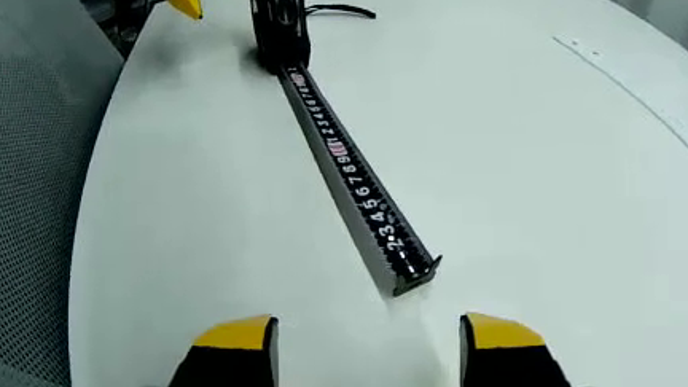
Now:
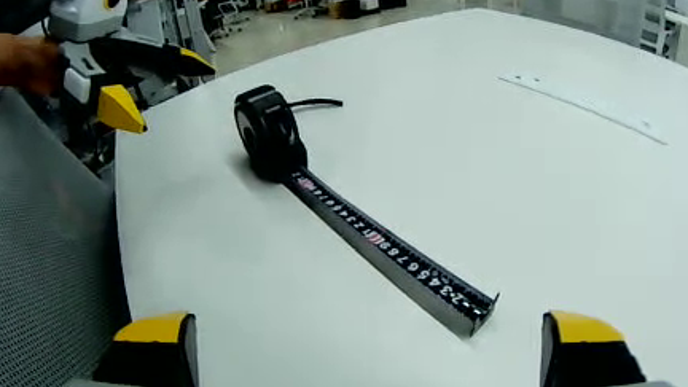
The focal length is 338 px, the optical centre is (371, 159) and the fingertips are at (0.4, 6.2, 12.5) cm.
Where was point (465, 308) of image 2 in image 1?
[397, 260]
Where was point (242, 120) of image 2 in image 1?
[254, 2]
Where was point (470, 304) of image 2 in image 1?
[406, 258]
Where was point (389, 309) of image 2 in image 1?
[319, 231]
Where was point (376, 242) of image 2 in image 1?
[336, 154]
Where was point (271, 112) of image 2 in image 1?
out of view
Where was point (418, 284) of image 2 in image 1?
[357, 212]
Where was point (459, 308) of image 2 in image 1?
[390, 257]
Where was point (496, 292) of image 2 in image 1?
[437, 253]
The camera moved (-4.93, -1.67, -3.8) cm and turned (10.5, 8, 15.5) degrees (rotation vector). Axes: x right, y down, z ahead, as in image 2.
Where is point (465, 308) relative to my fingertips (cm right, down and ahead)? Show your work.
Same point in image 1: (397, 260)
Lens distortion: too large to triangulate
Depth by eye ≈ 18.4 cm
Right of the camera ≈ 5.6 cm
Down from the camera ≈ 9.0 cm
From the fingertips = (right, down, depth) − fingertips = (5.6, 9.0, 18.4) − (0.4, 6.2, 12.5) = (5.2, 2.8, 5.9) cm
Is that point where the fingertips would close? no
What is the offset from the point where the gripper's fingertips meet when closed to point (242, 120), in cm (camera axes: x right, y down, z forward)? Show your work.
Same point in image 1: (254, 2)
Lens distortion: too large to triangulate
Depth by eye ≈ 32.8 cm
Right of the camera ≈ -13.3 cm
Down from the camera ≈ -4.1 cm
From the fingertips = (right, down, depth) − fingertips = (-13.3, -4.1, 32.8) − (0.4, 6.2, 12.5) = (-13.7, -10.3, 20.3) cm
Is that point where the fingertips would close? no
